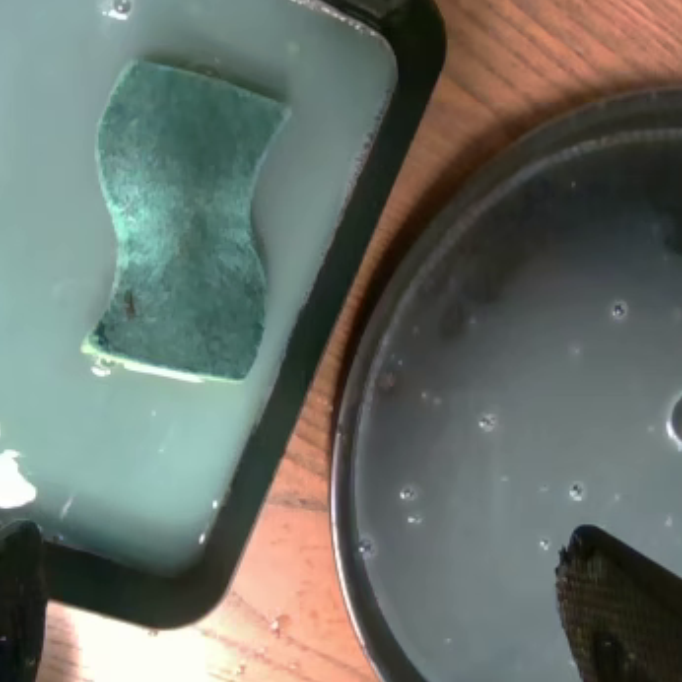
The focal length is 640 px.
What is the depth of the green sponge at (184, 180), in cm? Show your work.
Actual span: about 11.1 cm
Edge pixels: (166, 370), (195, 73)
Span in pixels = sqrt((195 - 166)^2 + (370 - 73)^2) = 298 px
Distance from the camera = focal length * actual span / span in pixels = 640 * 11.1 / 298 = 23.8 cm
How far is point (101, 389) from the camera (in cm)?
26.8
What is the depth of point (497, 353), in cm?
30.6
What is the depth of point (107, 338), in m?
0.244
